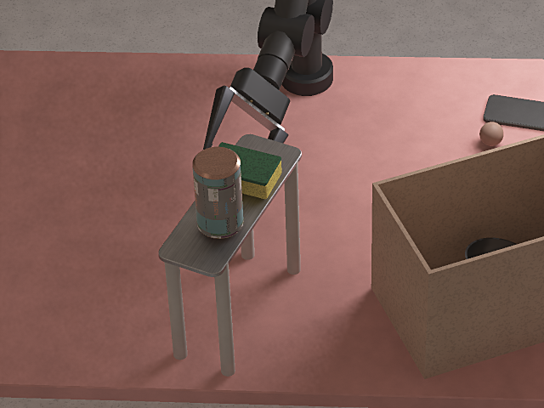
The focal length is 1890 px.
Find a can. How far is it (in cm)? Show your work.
Location: (218, 192)
Endpoints: (215, 147), (220, 238)
Apparent size = √((220 − 215)² + (238 − 147)²) = 91 px
Physical size ≈ 13.3 cm
Distance = focal length × physical size ÷ apparent size = 1890 × 13.3 ÷ 91 = 276.2 cm
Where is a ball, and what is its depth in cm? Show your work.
Location: (491, 133)
Endpoints: (483, 126), (499, 142)
Apparent size = √((499 − 483)² + (142 − 126)²) = 23 px
Physical size ≈ 3.8 cm
Distance = focal length × physical size ÷ apparent size = 1890 × 3.8 ÷ 23 = 312.3 cm
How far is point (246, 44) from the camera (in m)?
4.560
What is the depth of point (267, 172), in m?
2.704
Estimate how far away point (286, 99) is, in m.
3.011
